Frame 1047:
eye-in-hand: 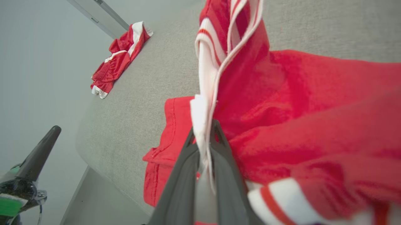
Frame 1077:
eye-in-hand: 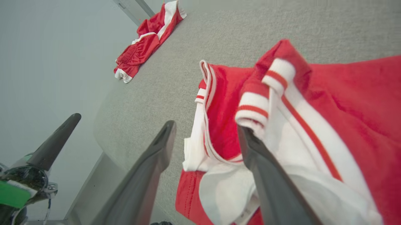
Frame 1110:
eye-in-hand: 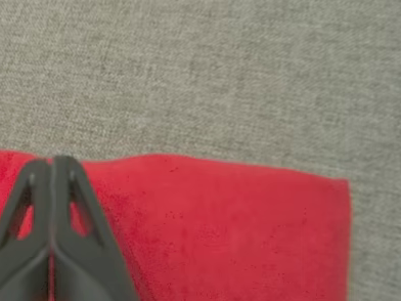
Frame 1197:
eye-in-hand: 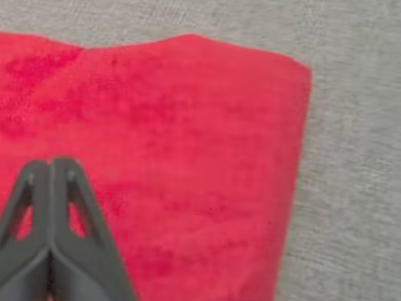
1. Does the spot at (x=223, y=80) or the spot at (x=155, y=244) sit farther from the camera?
The spot at (x=223, y=80)
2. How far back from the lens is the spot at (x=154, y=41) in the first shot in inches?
16 inches
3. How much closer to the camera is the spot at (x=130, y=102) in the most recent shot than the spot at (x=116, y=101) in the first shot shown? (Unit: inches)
8 inches
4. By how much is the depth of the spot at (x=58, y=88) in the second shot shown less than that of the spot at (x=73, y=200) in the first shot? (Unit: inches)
6 inches
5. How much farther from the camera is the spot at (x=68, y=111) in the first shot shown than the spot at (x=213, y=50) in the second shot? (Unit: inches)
24 inches
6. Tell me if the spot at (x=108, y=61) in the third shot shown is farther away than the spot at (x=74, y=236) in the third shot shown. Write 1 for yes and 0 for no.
1
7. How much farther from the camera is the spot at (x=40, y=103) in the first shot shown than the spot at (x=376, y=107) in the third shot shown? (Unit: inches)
24 inches
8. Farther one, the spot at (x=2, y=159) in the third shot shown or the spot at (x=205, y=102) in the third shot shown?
The spot at (x=205, y=102) in the third shot shown
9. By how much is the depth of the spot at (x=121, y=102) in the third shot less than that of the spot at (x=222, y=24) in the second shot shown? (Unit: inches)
4 inches
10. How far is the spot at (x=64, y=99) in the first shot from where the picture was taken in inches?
33 inches
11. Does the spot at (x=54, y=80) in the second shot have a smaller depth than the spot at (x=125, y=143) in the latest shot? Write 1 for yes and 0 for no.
0
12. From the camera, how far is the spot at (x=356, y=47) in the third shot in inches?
6 inches
